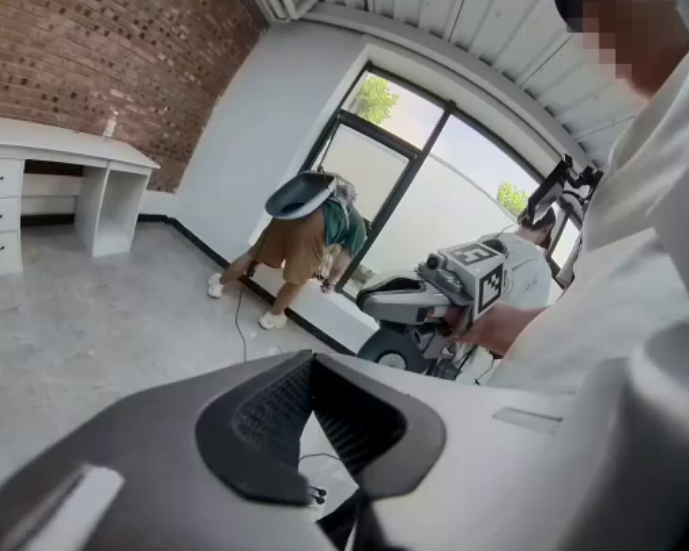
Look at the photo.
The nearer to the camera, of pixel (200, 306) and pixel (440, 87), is pixel (200, 306).
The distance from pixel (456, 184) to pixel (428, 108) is 0.83 m.
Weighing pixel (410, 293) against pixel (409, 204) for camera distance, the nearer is pixel (410, 293).
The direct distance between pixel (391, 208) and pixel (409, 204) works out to 0.17 m.
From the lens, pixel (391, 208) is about 1.82 m away.
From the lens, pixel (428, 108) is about 1.63 m away.
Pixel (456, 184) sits 1.75 m from the camera.
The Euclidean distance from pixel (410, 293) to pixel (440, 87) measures 2.33 m.
